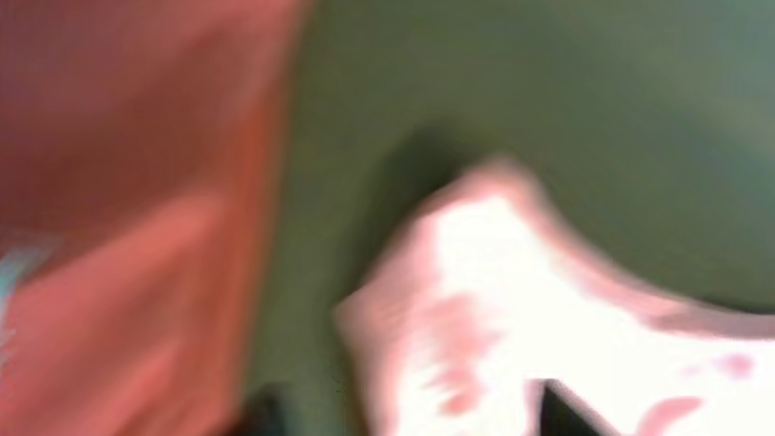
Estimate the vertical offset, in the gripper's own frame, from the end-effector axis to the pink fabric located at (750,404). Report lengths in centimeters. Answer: Go 14.0 cm down.
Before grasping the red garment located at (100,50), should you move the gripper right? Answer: nope
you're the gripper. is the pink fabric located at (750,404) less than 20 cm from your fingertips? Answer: nope
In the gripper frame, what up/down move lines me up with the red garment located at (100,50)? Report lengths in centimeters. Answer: It's 5.5 cm up.
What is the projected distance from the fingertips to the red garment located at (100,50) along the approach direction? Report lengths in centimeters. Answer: 7.9 cm along the approach axis.
